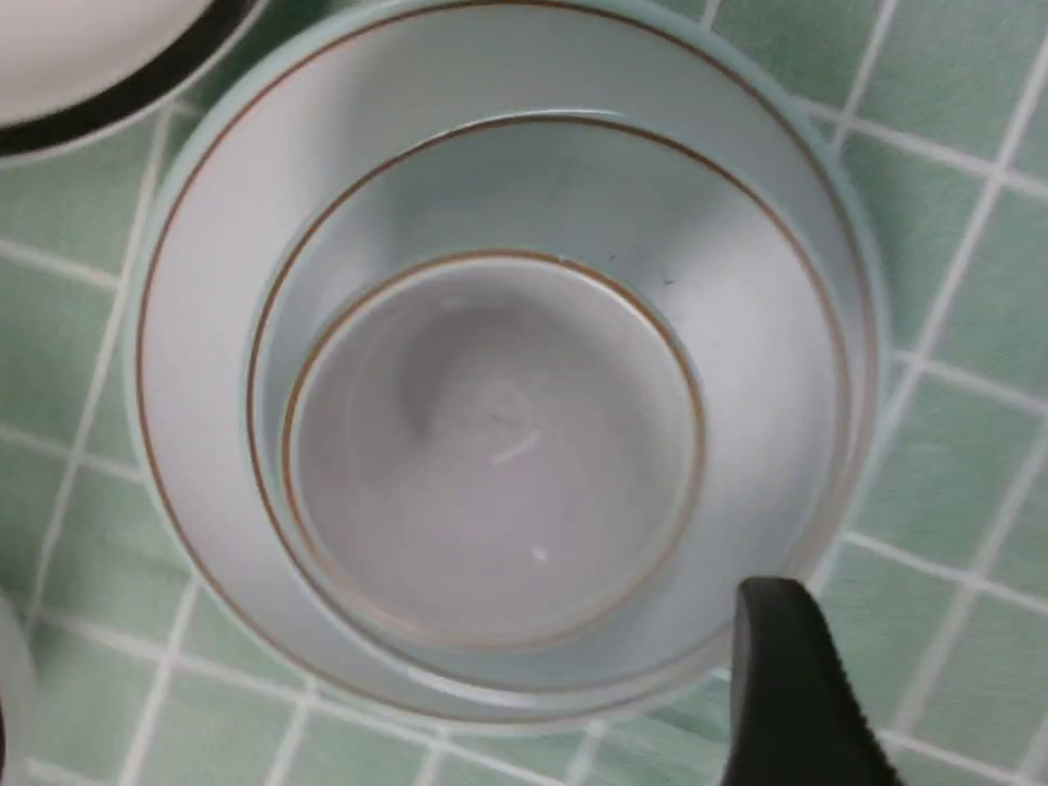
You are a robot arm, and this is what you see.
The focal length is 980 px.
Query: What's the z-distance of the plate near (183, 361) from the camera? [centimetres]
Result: About 23.0 cm.
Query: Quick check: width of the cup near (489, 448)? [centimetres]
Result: Probably around 10.2 cm.
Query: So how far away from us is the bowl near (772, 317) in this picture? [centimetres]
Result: Approximately 23.0 cm.
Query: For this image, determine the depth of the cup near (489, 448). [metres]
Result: Approximately 0.245 m.
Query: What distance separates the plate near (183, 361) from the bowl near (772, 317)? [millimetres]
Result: I'd say 137 mm.
